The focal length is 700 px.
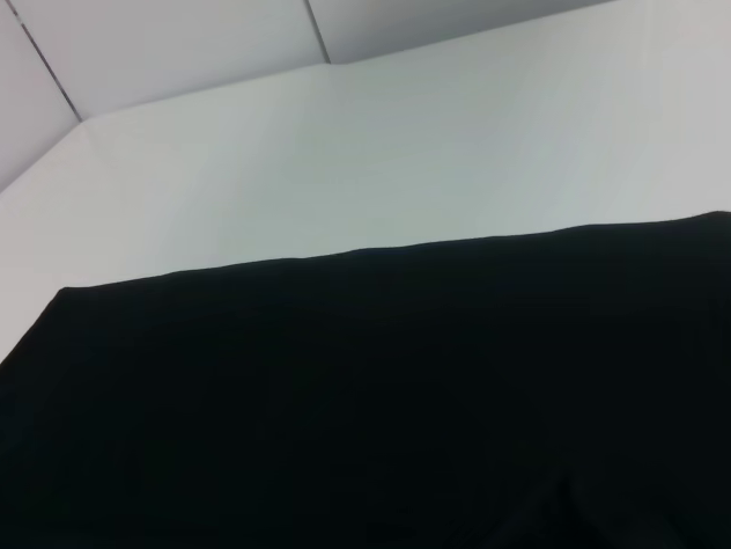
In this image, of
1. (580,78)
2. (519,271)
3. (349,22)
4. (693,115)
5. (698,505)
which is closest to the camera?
(698,505)

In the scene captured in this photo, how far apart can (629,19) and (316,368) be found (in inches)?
19.31

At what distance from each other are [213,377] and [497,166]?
27.0 cm

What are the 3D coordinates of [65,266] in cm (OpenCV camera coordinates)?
(-28.3, -0.7, 67.1)

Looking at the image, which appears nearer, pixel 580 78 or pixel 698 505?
pixel 698 505

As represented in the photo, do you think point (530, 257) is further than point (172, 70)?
No

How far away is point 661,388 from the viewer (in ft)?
1.08

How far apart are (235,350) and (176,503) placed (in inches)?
4.53

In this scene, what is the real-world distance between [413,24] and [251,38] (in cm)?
21.1

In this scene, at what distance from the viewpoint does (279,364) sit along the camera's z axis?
17.20 inches

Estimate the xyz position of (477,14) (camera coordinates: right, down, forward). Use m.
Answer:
(0.124, -0.289, 0.785)

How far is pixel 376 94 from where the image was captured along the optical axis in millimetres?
752

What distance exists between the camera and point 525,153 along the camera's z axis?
551 mm

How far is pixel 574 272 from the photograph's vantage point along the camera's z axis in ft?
1.34

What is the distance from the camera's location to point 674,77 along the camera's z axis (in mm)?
566

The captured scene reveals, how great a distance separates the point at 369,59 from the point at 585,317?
55.8 cm

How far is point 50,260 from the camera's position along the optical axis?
696 millimetres

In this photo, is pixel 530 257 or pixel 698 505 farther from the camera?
pixel 530 257

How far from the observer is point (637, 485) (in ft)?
0.98

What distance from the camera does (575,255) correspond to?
42.2 cm

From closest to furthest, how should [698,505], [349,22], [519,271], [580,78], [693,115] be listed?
1. [698,505]
2. [519,271]
3. [693,115]
4. [580,78]
5. [349,22]

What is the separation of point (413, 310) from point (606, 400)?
13.6 cm

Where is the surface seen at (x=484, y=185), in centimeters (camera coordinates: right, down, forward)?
(9.0, -6.7, 53.2)
